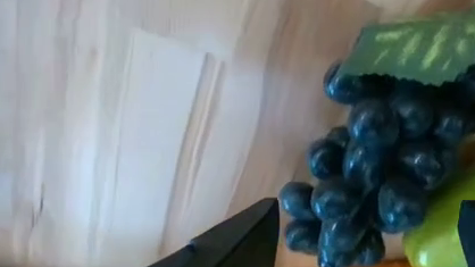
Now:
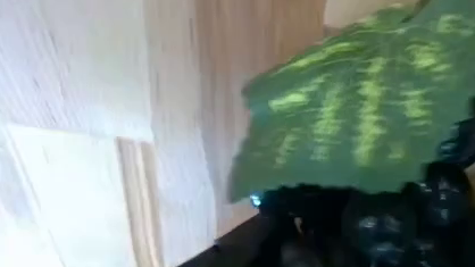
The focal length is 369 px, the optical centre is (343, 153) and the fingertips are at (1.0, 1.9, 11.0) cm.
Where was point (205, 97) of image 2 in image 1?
[276, 34]
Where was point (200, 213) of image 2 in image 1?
[243, 126]
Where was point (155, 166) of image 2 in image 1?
[224, 82]
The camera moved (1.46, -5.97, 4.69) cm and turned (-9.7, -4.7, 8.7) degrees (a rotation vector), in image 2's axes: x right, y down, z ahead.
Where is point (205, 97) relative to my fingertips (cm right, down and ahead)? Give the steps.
In image 1: (276, 34)
Lens distortion: small
Corrected for the turn = (276, 34) rotated by (9.7, 4.7, -8.7) degrees = (280, -27)
Shift in y = -27 − 97 = -124 px
Pixels from centre = -27 − 153 = -180 px
Depth = (focal length × move down − pixels from centre × move ahead) ÷ shift = (369 × (-5.97) − (-180) × 4.69) ÷ (-124) = (-2202.93 − (-844.2)) ÷ (-124) = -1358.73 ÷ (-124) = 11.0 cm
Right of the camera = (x − centre x) × depth ÷ focal length = (205 − 343) × 11.0 ÷ 369 = -4.1 cm
Down from the camera = (y − centre y) × depth ÷ focal length = (97 − 153) × 11.0 ÷ 369 = -1.7 cm
Offset = (right, down, depth) − fingertips = (-4.1, -1.7, 11.0) − (1.0, 1.9, 11.0) = (-5.1, -3.6, 0.0) cm
Would closing now pinch that exact spot? no
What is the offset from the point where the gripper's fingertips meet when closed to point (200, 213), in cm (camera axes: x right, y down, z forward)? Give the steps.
In image 1: (243, 126)
Lens distortion: small
Corrected for the turn = (243, 126) rotated by (9.7, 4.7, -8.7) degrees = (265, 77)
Shift in y = 77 − 213 = -136 px
Pixels from centre = 77 − 153 = -76 px
Depth = (focal length × move down − pixels from centre × move ahead) ÷ shift = (369 × (-5.97) − (-76) × 4.69) ÷ (-136) = (-2202.93 − (-356.44)) ÷ (-136) = -1846.49 ÷ (-136) = 13.6 cm
Right of the camera = (x − centre x) × depth ÷ focal length = (200 − 343) × 13.6 ÷ 369 = -5.3 cm
Down from the camera = (y − centre y) × depth ÷ focal length = (213 − 153) × 13.6 ÷ 369 = 2.2 cm
Offset = (right, down, depth) − fingertips = (-5.3, 2.2, 13.6) − (1.0, 1.9, 11.0) = (-6.3, 0.3, 2.6) cm
Would closing now pinch that exact spot? no
